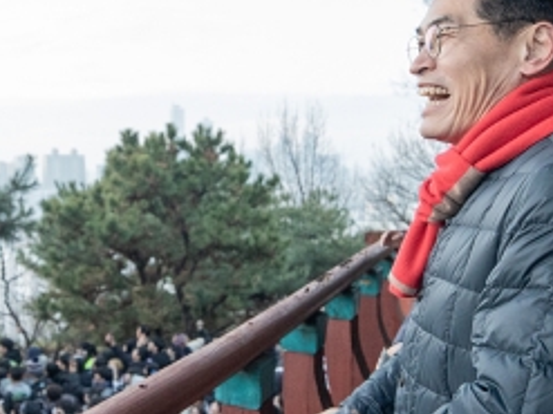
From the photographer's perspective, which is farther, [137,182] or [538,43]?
[137,182]

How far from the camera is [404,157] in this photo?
22.2m

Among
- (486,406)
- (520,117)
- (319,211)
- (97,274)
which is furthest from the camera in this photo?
(319,211)

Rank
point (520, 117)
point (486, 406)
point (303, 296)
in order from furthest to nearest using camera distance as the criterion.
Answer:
point (303, 296) → point (520, 117) → point (486, 406)

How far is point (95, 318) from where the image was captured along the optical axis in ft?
44.0

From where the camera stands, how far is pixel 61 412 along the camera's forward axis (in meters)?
6.37

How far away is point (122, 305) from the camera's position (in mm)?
13535

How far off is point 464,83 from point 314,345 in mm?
996

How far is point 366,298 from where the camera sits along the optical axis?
3.06 meters

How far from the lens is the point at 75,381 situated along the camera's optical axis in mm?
8134

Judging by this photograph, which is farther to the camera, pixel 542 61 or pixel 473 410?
pixel 542 61

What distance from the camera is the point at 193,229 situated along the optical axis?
13.5 m

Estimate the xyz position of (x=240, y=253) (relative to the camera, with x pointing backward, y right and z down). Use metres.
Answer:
(-13.95, -0.86, 1.05)

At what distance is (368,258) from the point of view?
2.51 m

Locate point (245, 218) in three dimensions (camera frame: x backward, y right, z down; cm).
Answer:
(-1402, -76, 26)

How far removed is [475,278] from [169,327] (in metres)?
13.3

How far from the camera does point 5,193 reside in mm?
10740

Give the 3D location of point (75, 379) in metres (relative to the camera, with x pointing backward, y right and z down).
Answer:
(-8.24, -2.76, 2.35)

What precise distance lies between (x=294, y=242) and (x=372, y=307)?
42.3ft

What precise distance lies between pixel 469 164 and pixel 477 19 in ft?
0.84

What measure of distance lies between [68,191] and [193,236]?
3201 millimetres

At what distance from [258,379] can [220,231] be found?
482 inches
